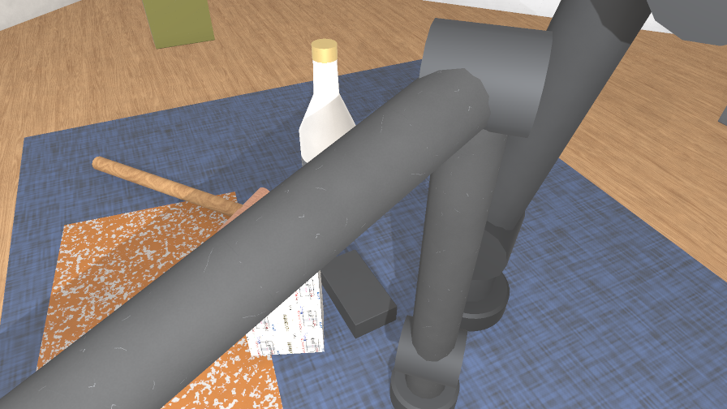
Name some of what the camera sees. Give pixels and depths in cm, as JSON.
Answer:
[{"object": "box", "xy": [357, 294], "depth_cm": 60.9}, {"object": "hammer", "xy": [178, 189], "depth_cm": 77.6}]

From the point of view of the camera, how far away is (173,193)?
2.558 ft

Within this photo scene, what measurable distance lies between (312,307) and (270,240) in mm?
332

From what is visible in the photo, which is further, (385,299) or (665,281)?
(665,281)

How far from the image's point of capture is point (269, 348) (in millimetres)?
564

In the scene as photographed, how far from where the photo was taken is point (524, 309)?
0.631 metres

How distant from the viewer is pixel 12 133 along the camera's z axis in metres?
2.094

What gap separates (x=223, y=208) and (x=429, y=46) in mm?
571

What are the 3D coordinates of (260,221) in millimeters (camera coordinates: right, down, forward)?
(-45, 7, 204)

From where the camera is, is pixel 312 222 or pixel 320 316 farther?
pixel 320 316

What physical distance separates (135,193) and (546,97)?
2.244 ft

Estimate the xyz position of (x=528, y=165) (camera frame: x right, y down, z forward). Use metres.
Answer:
(0.156, -0.036, 0.444)

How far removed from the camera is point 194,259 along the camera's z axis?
0.652ft

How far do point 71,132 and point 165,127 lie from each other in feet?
0.595

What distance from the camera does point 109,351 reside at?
0.588ft

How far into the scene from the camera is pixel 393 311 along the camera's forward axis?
0.599 meters

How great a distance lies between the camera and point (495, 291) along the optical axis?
609 mm

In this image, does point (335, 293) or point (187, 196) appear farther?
point (187, 196)
